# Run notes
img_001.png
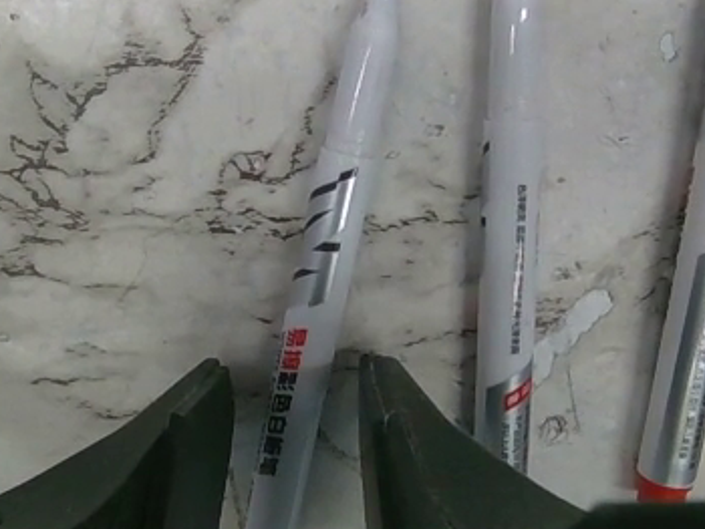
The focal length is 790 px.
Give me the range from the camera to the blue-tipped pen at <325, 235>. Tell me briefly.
About 5 in from the camera.

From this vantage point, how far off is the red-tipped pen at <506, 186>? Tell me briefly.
Roughly 5 in.

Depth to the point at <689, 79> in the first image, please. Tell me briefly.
It's about 6 in away.

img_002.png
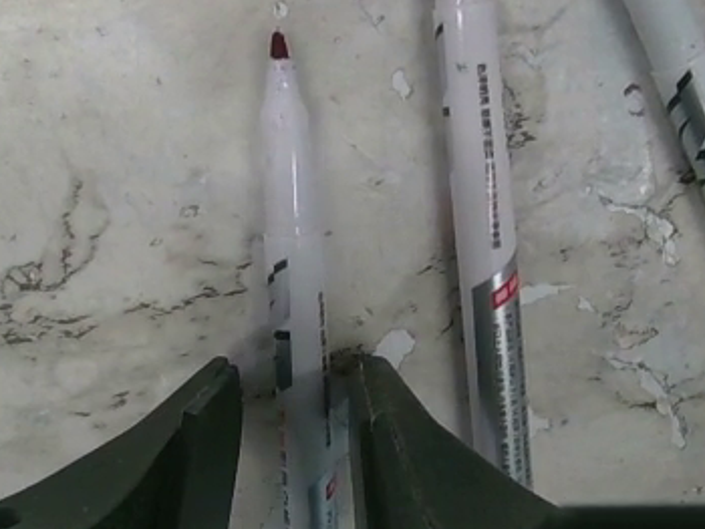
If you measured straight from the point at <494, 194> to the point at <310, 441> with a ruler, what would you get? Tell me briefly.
They're about 2 in apart.

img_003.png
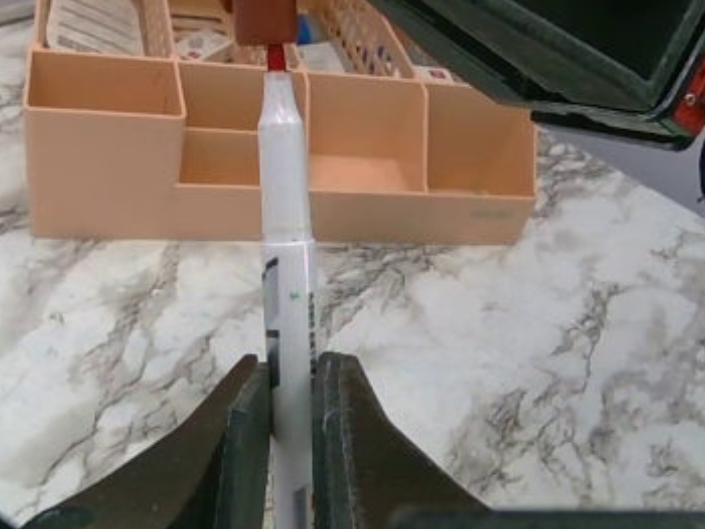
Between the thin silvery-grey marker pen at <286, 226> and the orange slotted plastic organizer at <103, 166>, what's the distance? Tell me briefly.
I'd say 13 in.

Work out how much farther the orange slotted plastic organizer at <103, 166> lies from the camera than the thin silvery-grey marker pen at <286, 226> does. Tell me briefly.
The orange slotted plastic organizer at <103, 166> sits 12 in further back.

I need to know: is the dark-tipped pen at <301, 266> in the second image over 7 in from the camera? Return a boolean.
False

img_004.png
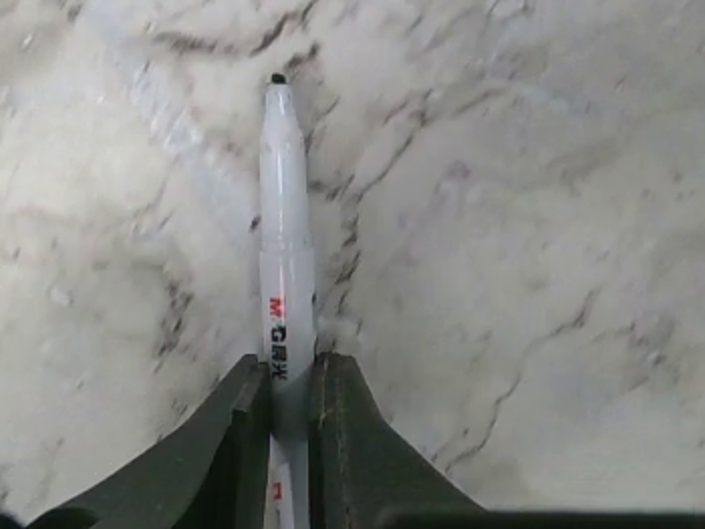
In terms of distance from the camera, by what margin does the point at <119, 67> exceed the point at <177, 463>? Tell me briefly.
The gap is 2 in.

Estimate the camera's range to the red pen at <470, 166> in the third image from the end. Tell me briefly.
5 in from the camera.

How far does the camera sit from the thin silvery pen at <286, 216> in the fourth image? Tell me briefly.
About 6 in.

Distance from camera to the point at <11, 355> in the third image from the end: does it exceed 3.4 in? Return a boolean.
True

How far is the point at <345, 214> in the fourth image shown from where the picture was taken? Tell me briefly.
Roughly 6 in from the viewpoint.

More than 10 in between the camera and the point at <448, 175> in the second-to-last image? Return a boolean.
True

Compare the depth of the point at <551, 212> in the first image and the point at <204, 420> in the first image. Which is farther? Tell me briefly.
I'd go with the point at <551, 212> in the first image.

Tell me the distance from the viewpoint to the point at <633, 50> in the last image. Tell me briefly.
About 6 in from the camera.

